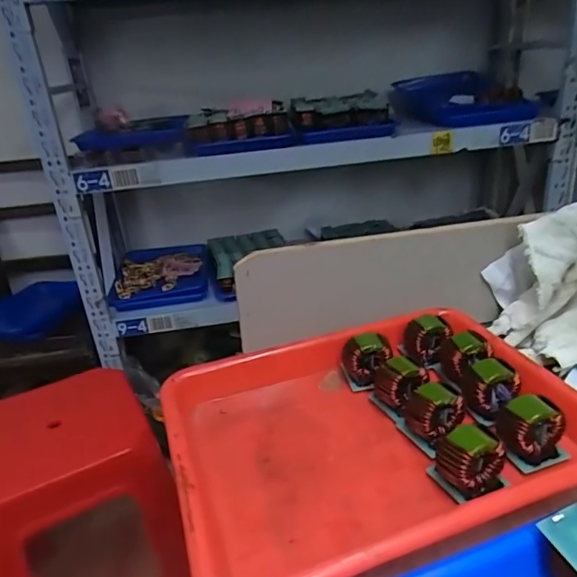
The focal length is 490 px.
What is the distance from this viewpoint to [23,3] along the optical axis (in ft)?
3.219

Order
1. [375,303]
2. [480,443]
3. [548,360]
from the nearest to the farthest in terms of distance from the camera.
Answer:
[480,443], [548,360], [375,303]

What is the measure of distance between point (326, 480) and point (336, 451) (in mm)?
31

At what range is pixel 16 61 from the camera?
1057 millimetres

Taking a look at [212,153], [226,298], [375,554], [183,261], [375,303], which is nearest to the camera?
[375,554]

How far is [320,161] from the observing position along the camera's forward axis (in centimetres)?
113.5

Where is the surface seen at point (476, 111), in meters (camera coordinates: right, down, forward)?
(0.491, -0.463, 1.271)

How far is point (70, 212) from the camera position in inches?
42.92

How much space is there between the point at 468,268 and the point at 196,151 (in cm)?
74.0

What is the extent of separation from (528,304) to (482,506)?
278mm

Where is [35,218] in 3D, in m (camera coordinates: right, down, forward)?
(-0.784, -0.218, 1.507)

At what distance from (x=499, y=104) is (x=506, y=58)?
267mm

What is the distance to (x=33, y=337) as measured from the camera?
1.285 metres

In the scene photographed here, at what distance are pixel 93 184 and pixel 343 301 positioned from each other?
2.501ft

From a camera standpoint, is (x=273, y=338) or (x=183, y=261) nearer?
(x=273, y=338)

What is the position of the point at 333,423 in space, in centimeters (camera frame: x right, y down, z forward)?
(4.1, 12.4, 44.5)

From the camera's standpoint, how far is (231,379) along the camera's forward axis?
50.3 centimetres

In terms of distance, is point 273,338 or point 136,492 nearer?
point 273,338

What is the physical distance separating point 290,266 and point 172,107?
124.5cm

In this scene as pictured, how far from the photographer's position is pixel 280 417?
46.7 cm

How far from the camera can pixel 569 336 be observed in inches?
19.35

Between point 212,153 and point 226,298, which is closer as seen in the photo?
point 212,153

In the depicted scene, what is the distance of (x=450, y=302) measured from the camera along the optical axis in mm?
569
